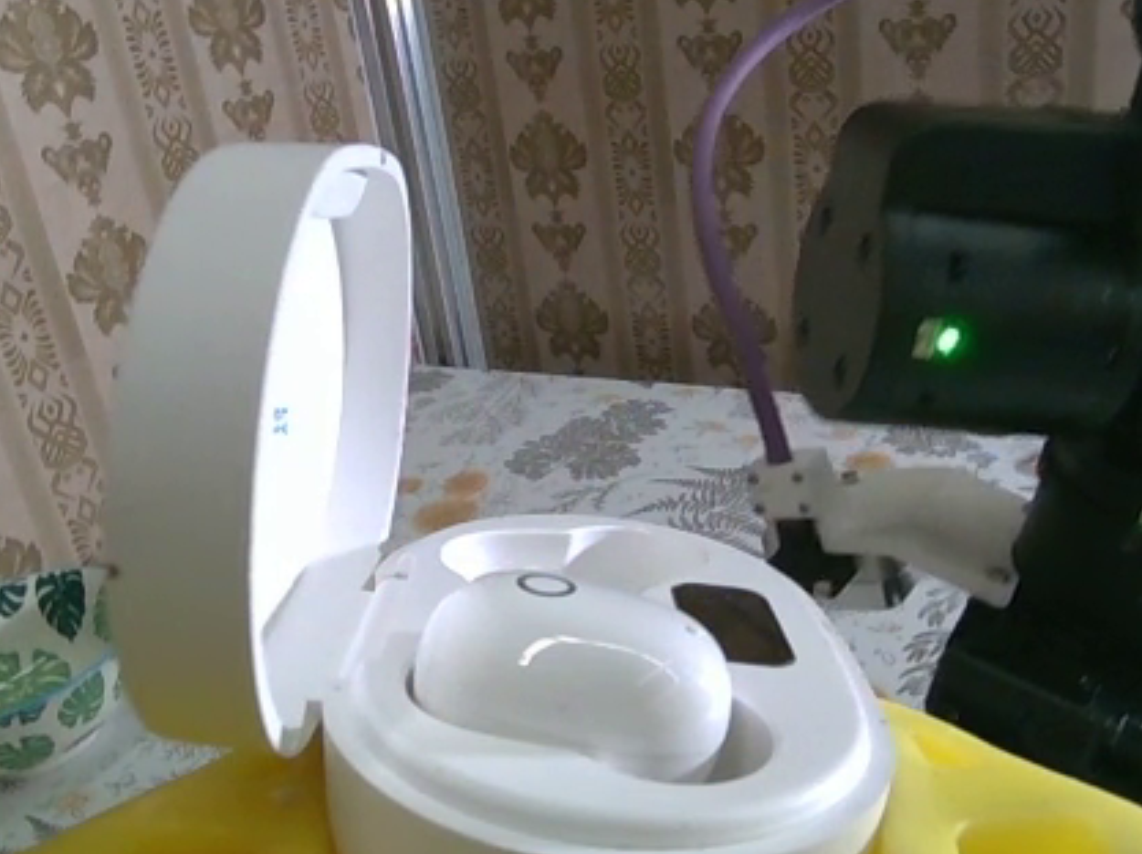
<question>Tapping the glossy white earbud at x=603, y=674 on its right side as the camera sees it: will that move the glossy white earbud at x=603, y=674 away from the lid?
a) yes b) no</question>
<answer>b) no</answer>
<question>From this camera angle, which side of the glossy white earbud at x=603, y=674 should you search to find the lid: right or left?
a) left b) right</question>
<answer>a) left</answer>
